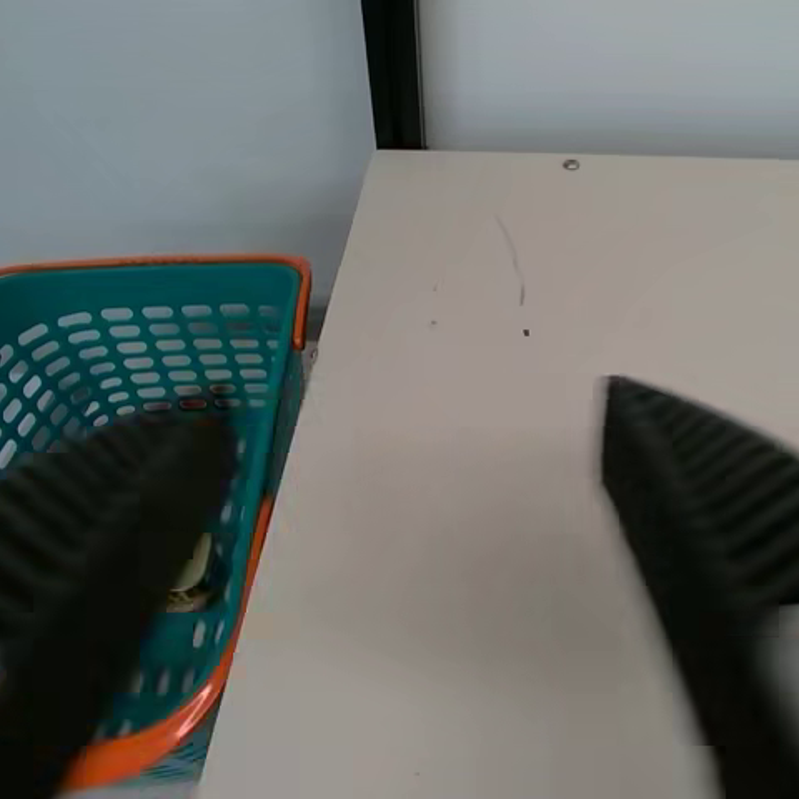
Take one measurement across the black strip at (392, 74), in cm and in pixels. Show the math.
True size ≈ 4.0 cm
Opposite edges: (368, 76), (417, 73)
Size in the image = √((417 - 368)² + (76 - 73)²) = 49 px
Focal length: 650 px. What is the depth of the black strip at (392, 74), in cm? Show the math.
Distance = focal length × true size / size in the image = 650 × 4.0 / 49 = 53.1 cm
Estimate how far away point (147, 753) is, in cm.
26.1
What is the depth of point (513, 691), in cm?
27.1
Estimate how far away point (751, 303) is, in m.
0.428
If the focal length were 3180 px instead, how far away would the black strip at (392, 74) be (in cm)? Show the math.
Distance = focal length × true size / size in the image = 3180 × 4.0 / 49 = 259.6 cm
